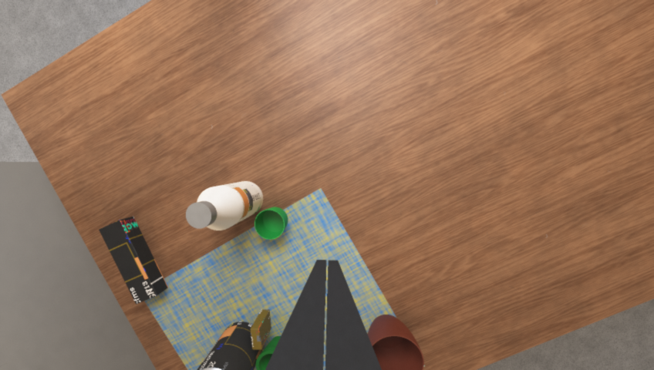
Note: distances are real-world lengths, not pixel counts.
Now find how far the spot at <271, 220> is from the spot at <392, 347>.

29.1 cm

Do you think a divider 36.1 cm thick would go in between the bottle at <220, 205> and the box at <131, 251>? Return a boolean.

false

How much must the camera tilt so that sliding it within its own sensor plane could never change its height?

6°

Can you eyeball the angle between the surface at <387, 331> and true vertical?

2°

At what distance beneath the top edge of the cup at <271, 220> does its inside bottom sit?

3.2 cm

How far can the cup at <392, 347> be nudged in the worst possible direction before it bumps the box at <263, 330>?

15.7 cm

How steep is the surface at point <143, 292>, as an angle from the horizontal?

0°

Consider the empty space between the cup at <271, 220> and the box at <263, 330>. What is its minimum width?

13.4 cm

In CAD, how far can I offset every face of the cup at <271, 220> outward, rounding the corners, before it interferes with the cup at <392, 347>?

20.1 cm

